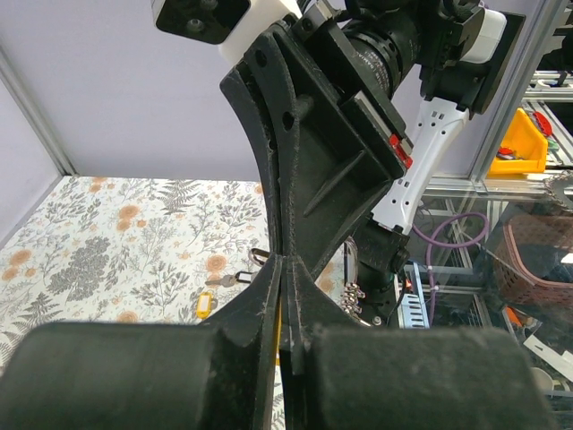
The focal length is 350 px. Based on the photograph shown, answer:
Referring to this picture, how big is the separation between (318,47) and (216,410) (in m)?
0.175

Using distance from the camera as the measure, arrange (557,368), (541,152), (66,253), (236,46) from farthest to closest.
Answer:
(541,152), (66,253), (557,368), (236,46)

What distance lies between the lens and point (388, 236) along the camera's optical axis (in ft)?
1.646

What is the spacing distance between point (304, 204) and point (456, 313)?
1.695ft

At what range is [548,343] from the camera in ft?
1.954

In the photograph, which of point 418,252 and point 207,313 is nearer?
point 207,313

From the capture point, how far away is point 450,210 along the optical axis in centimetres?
76.9

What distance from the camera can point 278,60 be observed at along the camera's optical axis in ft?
0.522

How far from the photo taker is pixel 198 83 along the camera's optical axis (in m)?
0.729

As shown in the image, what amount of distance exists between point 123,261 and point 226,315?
26.48 inches

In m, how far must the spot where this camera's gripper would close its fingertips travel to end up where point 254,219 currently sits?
0.595

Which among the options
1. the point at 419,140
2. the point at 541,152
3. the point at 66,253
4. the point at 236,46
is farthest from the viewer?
the point at 541,152

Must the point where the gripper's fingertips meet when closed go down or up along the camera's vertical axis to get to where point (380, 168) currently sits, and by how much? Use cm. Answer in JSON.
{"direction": "up", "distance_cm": 4.5}

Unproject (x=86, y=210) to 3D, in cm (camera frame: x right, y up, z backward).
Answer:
(-45.8, 2.0, -78.3)

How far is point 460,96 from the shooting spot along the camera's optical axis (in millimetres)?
467

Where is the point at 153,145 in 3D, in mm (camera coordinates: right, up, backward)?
(-331, 182, -850)

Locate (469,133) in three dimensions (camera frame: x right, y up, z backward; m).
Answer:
(0.389, 0.184, -0.743)

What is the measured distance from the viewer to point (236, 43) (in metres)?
0.202

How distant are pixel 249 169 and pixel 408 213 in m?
0.480

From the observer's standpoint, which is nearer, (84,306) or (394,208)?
(394,208)

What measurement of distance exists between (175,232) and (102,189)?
0.860ft

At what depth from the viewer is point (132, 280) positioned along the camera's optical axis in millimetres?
643

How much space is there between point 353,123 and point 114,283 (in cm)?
60.7

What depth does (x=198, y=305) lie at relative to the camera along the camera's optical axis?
1.958 ft

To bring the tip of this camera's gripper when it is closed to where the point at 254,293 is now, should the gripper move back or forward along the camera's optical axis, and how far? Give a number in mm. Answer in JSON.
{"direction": "back", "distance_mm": 52}

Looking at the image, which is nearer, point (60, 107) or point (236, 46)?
point (236, 46)

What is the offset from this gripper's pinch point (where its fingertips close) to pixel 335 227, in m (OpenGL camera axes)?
(0.028, 0.014, -0.031)
